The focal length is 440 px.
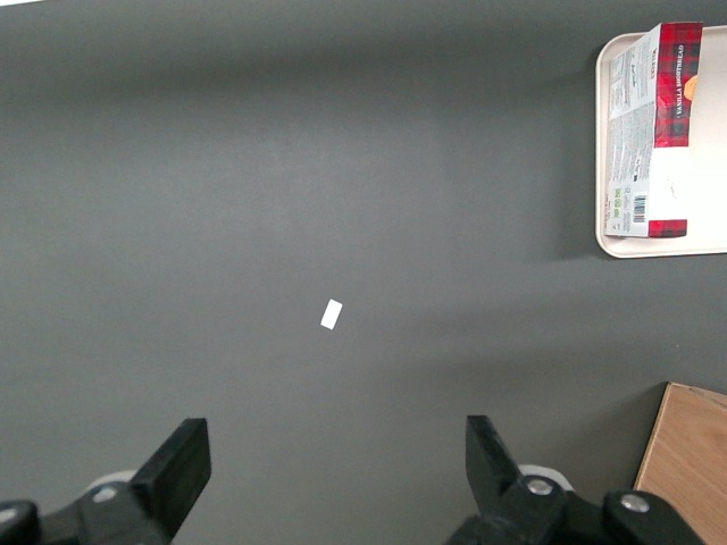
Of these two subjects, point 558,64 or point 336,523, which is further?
point 336,523

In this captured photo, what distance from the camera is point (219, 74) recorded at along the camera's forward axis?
52.9cm

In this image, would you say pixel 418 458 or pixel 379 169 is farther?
pixel 418 458

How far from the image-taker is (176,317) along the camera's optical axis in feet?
1.89

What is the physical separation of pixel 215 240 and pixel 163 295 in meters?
0.10

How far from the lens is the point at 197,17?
52.0 centimetres

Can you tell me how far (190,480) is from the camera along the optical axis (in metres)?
0.12

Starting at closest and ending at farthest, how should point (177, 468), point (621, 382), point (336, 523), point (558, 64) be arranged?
point (177, 468)
point (558, 64)
point (621, 382)
point (336, 523)

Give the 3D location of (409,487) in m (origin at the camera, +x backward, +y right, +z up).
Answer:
(-0.605, 0.059, -0.289)

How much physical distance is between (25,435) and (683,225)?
848mm

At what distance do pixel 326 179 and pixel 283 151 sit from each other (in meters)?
0.06

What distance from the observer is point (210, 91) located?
1.748 ft

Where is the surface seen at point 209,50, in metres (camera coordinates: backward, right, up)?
(-0.525, -0.188, 0.273)

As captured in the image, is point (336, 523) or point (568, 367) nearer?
point (568, 367)

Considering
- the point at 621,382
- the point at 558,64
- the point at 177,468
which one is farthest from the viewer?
the point at 621,382

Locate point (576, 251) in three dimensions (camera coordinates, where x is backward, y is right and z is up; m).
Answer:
(-0.541, 0.259, 0.033)

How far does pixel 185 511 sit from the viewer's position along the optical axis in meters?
0.12

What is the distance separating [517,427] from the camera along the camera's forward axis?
584 mm

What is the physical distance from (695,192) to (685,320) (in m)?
0.16

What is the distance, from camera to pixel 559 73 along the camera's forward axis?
1.678ft

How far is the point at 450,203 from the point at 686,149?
0.24 metres

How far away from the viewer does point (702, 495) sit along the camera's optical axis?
1.594 feet

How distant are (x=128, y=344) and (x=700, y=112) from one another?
762mm
